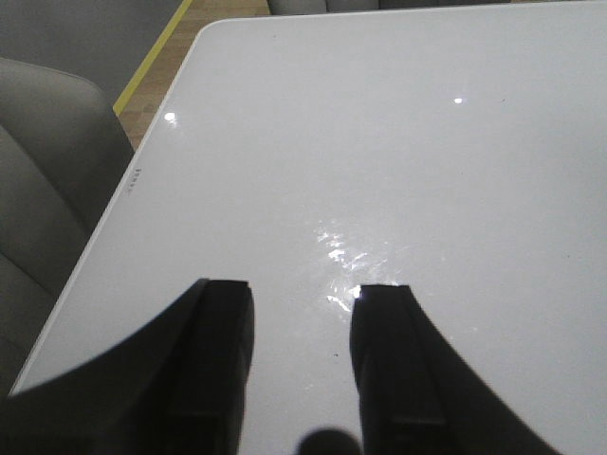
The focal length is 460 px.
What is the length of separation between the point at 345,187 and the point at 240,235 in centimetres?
13.2

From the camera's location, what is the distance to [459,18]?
73.9 centimetres

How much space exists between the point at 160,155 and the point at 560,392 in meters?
0.504

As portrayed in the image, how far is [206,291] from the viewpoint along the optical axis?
11.1 centimetres

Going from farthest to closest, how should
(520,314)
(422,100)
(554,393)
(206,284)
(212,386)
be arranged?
(422,100)
(520,314)
(554,393)
(206,284)
(212,386)

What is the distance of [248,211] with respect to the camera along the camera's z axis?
20.80 inches

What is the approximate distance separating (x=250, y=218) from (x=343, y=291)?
14.1 centimetres

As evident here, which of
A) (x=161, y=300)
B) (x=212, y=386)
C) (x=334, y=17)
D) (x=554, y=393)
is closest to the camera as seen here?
(x=212, y=386)

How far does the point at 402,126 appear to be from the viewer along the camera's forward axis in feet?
1.938

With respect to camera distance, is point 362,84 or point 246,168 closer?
point 246,168

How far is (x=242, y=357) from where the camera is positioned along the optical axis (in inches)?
3.71

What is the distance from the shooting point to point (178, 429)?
7.6 cm

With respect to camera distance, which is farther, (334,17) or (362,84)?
(334,17)

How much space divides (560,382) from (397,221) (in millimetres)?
202

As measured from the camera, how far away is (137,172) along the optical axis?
1.951 ft

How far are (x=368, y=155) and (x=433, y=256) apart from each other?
161 mm

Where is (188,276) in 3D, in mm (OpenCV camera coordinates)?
(-119, 72, 480)

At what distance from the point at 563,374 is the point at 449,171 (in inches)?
9.40

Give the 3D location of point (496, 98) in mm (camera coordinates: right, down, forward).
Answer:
(248, -140, 604)

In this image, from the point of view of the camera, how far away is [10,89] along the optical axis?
657 mm

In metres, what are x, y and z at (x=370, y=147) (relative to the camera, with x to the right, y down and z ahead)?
(0.082, -0.073, 0.574)

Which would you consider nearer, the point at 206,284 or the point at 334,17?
the point at 206,284

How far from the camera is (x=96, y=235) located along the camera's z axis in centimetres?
53.3
